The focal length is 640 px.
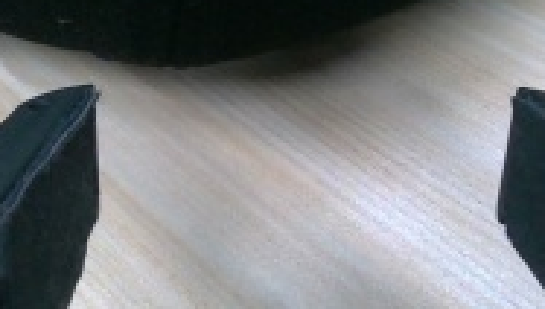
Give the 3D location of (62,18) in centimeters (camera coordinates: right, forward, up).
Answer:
(-4.3, 12.6, 2.8)

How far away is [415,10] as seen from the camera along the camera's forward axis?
16.7 centimetres

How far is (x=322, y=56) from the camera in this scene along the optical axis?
16.2 cm

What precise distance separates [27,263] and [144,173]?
0.261 ft

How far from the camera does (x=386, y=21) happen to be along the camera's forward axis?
0.545 ft

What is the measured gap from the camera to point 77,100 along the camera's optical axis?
0.298ft

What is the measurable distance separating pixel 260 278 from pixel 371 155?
38 mm

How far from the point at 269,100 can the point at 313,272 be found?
43 millimetres

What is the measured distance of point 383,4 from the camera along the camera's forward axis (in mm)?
133

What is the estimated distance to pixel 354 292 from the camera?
0.136m

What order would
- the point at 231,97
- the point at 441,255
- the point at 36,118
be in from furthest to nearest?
the point at 231,97 → the point at 441,255 → the point at 36,118

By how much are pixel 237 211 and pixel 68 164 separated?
0.218ft

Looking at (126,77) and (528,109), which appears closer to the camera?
(528,109)

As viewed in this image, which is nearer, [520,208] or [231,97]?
[520,208]

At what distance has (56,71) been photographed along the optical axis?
0.165 m

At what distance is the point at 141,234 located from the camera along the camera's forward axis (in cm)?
14.4

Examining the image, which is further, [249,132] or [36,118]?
[249,132]

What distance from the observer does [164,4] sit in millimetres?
118

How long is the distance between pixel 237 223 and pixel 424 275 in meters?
0.041

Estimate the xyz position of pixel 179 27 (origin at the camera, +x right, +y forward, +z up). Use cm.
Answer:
(-1.9, 12.3, 2.5)

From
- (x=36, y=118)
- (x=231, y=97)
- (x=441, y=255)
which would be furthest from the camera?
(x=231, y=97)

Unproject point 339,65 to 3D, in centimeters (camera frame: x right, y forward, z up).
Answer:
(1.7, 16.0, 2.3)

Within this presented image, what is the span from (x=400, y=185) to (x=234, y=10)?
0.180 ft
